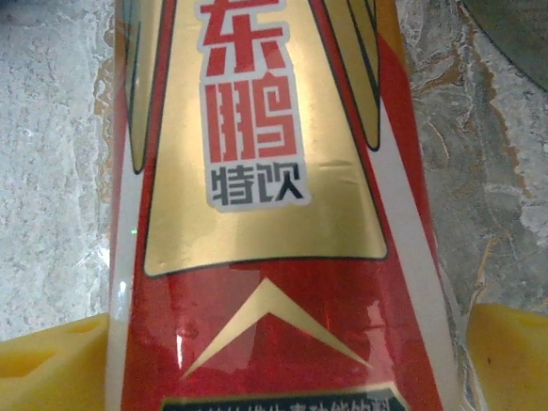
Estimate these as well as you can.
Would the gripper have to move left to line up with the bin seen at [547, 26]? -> no
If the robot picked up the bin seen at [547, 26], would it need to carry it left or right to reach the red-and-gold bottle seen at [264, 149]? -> left
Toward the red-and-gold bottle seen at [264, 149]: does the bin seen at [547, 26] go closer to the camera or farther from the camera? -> closer
